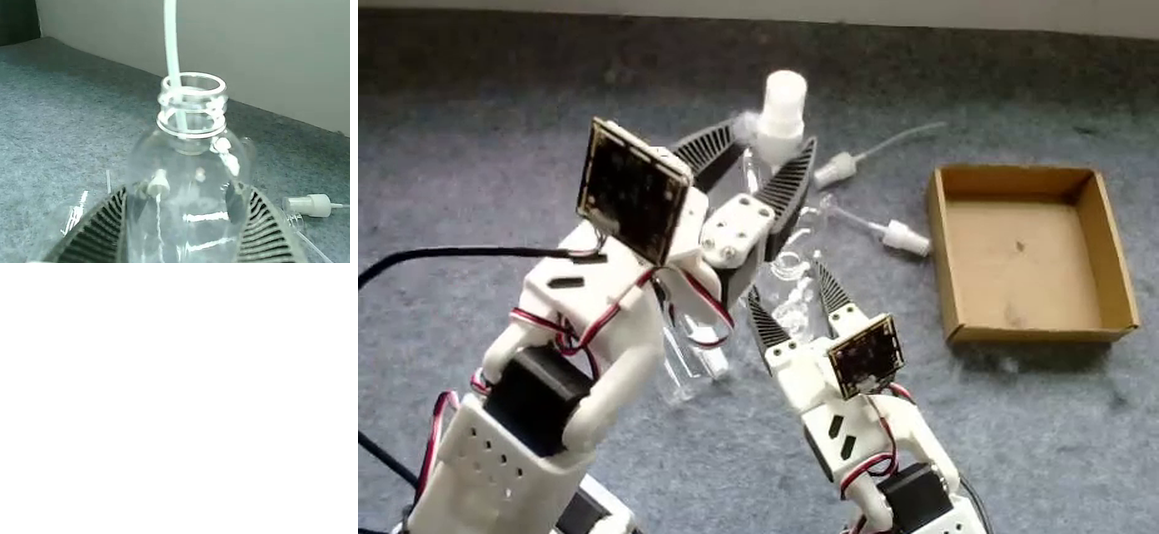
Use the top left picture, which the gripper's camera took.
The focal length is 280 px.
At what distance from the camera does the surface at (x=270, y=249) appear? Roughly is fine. Approx. 8 cm
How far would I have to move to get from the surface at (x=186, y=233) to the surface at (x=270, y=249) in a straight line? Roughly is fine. Approx. 3 cm
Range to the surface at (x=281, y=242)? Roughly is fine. Approx. 8 cm
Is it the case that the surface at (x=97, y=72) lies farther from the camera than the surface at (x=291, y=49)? Yes
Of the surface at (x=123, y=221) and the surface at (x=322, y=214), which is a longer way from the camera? The surface at (x=322, y=214)
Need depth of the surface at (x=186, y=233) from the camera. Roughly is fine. Approx. 10 cm
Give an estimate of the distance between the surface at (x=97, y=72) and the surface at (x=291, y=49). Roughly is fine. Approx. 37 cm
